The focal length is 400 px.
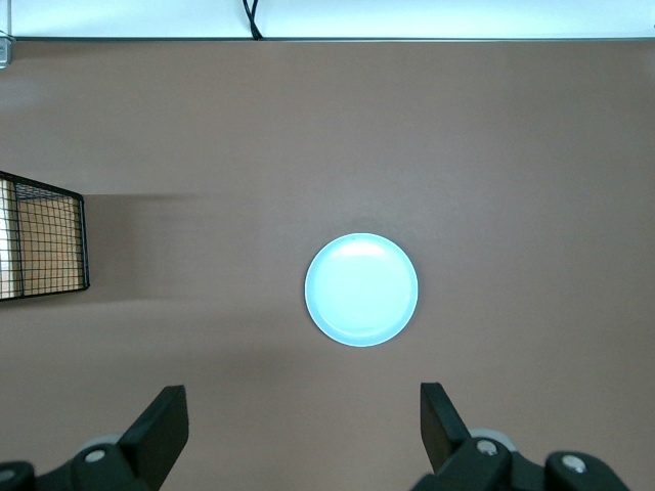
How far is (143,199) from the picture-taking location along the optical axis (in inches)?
25.59

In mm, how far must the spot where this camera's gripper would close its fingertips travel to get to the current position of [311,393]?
519

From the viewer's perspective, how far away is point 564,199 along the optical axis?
0.67 meters

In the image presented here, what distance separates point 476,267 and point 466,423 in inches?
10.30

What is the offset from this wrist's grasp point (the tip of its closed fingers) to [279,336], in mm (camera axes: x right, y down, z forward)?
(-72, 86, 488)

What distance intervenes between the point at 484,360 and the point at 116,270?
62.8 cm

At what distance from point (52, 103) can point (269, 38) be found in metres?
0.38

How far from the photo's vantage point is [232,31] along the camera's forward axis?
25.94 inches

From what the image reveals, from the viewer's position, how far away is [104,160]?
649 millimetres

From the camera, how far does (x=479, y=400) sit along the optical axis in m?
0.66

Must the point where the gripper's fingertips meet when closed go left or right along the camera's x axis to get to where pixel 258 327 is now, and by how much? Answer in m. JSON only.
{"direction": "left", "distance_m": 0.107}

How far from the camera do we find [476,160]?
2.186ft

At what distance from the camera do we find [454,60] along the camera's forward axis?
669 mm

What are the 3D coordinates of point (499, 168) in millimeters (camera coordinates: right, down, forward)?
(287, -134, 667)

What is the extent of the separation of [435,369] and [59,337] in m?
0.62

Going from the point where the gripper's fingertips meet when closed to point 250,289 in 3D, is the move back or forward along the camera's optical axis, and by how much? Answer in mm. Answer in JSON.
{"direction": "forward", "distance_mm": 488}

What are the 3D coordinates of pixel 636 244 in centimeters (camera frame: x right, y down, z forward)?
(52.3, -0.4, 67.0)

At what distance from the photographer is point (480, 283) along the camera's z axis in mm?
662

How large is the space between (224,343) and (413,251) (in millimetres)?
347

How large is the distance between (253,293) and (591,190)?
0.60m

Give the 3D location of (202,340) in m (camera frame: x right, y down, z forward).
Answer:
(-0.210, 0.153, 0.648)

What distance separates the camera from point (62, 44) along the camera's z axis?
653 mm
